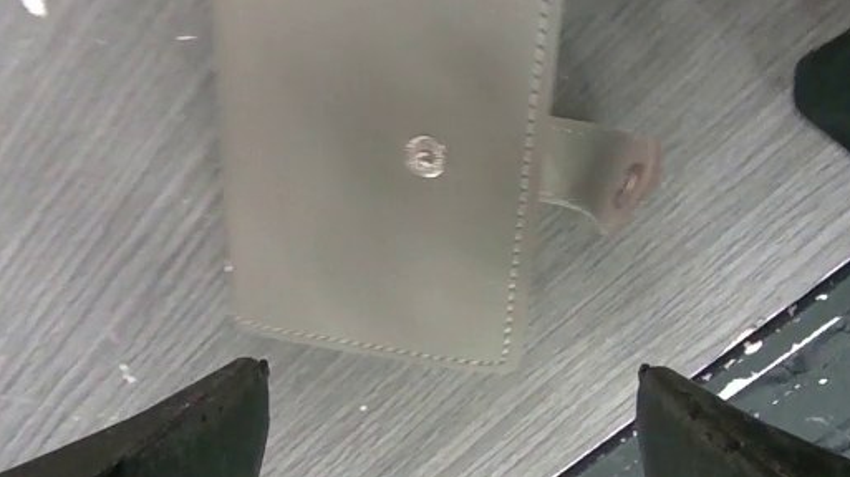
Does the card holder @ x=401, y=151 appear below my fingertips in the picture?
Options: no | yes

no

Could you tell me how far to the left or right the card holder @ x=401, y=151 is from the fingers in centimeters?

left by 1.1 cm

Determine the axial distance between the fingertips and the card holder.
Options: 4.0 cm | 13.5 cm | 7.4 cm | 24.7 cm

4.0 cm

